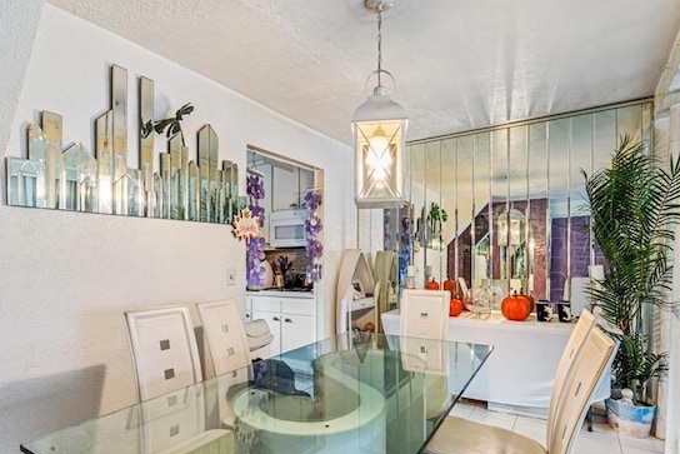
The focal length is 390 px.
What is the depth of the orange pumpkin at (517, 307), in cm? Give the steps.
Opposite edges: (500, 307), (531, 307)
Actual size ≈ 26.5 cm
Size in the image = 531 - 500 = 31 px
Depth = focal length * actual size / size in the image = 390 * 26.5 / 31 = 333.4 cm
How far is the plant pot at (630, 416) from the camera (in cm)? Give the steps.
Opposite edges: (606, 408), (654, 417)
Actual size ≈ 35.4 cm
Size in the image = sqrt((654 - 606)^2 + (417 - 408)^2) = 49 px
Depth = focal length * actual size / size in the image = 390 * 35.4 / 49 = 281.8 cm
